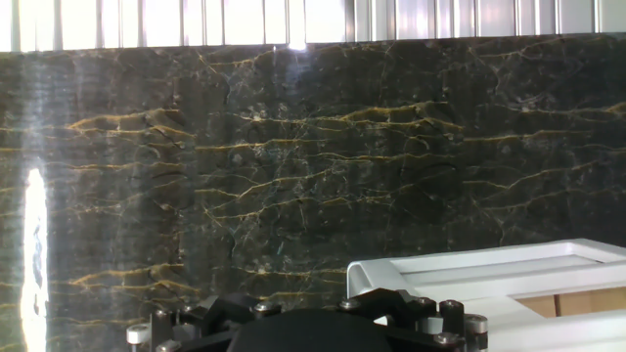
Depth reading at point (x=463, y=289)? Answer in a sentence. It's about 32.2 cm away.
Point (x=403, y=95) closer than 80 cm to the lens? Yes
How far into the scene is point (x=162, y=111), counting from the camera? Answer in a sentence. It's 42.1 cm away.
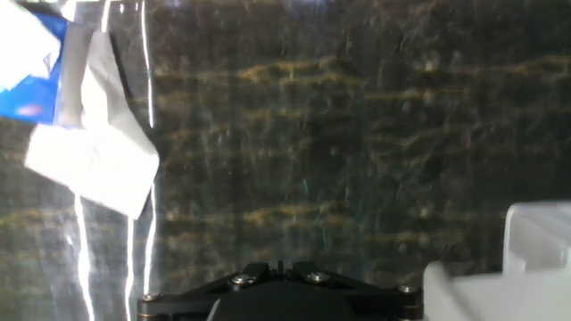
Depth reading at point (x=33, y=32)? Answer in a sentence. It's about 32.9 cm away.
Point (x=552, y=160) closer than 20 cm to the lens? No
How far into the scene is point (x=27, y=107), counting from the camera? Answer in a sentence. It's 34.6 cm away.
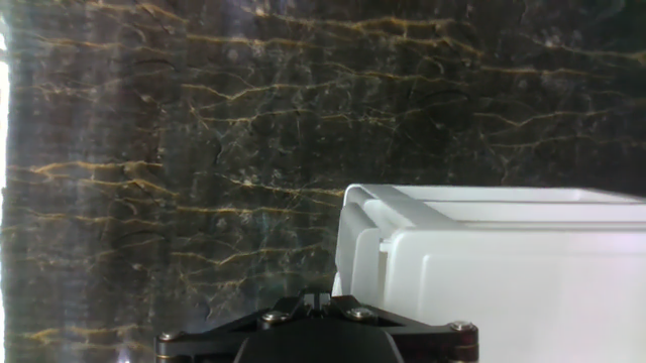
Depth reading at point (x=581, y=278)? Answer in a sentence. It's about 22.2 cm away.
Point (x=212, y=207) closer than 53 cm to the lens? Yes
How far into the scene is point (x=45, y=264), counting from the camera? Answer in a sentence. It's 39.6 cm away.
